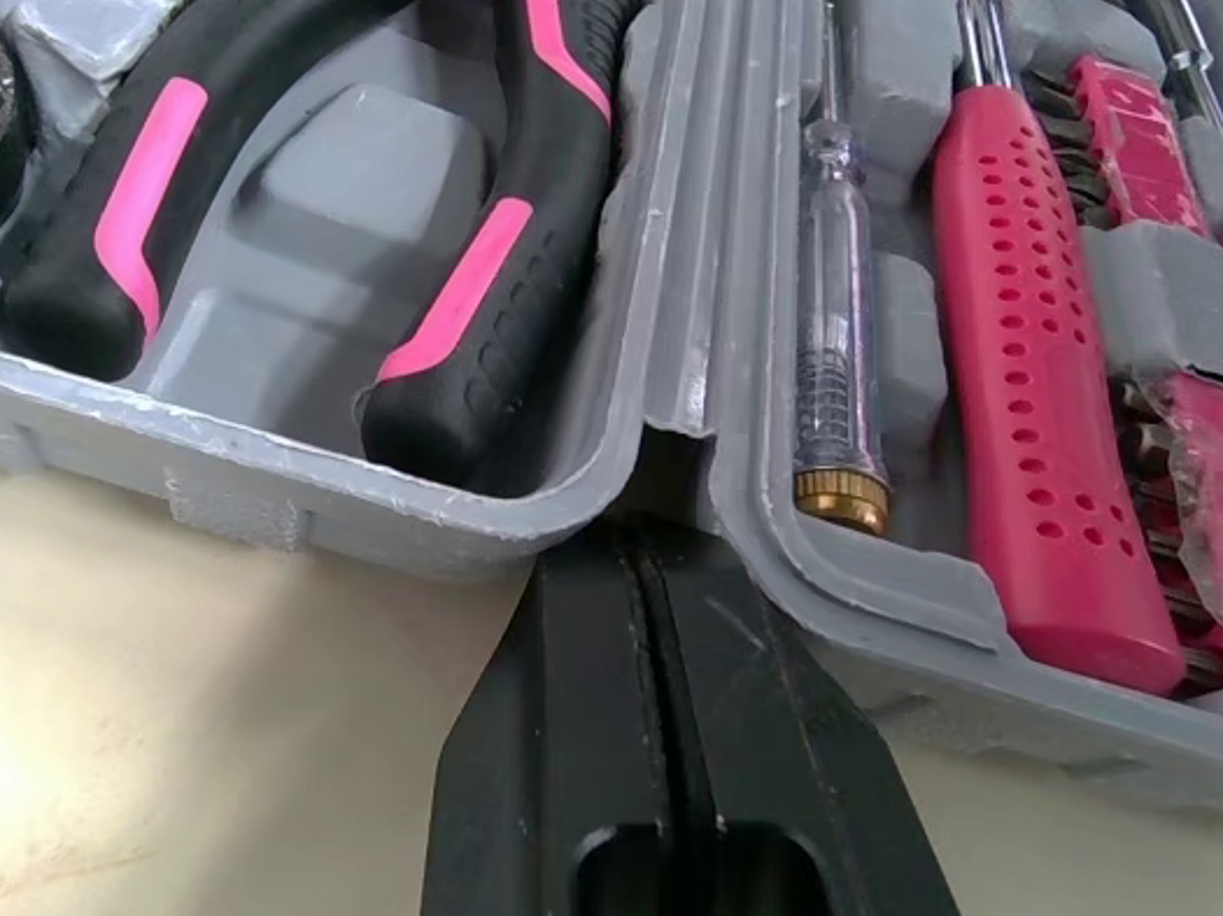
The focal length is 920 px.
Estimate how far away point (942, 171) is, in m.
0.14
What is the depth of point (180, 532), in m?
0.09
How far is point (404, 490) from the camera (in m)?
0.08
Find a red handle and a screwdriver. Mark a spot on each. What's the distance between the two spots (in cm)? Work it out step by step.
Red handle: pixel (1056, 539), depth ≈ 9.9 cm
Screwdriver: pixel (839, 451), depth ≈ 9.9 cm
Gap in the image plane ≈ 2.5 cm
Depth gap = 9.9 - 9.9 = 0.0 cm
Total distance = √(gap in the image plane² + depth gap²) = √(2.5² + 0.0²) = 2.5 cm
